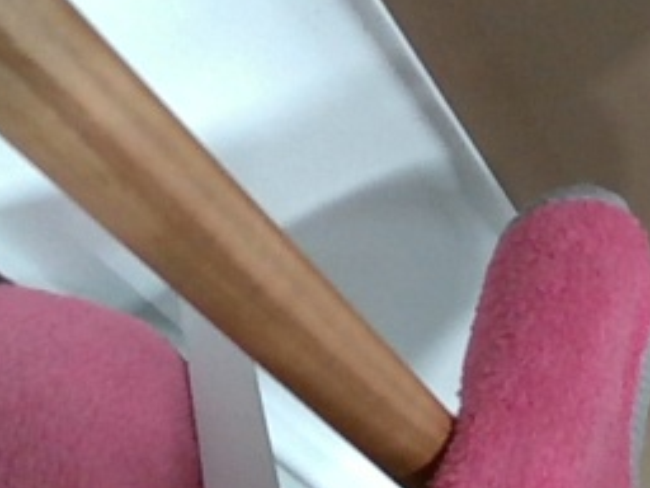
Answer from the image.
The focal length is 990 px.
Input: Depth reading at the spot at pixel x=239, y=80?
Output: about 8.9 inches
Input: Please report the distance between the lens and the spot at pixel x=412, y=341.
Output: about 11.2 inches
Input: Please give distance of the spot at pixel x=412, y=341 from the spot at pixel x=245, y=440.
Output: about 4.5 inches
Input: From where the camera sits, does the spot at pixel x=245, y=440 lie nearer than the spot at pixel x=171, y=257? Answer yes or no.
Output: no
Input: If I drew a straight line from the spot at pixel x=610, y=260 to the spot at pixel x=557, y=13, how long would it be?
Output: about 3.0 inches
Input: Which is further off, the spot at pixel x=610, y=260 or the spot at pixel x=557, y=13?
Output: the spot at pixel x=557, y=13
